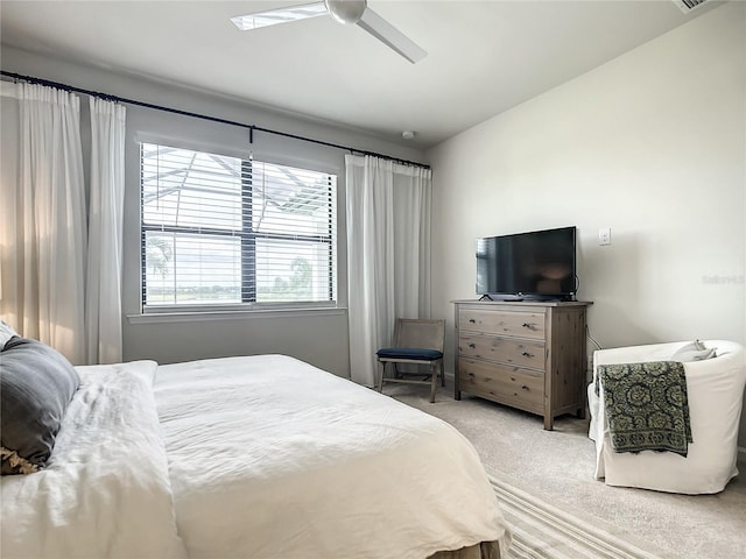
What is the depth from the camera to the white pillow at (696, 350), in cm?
213.9
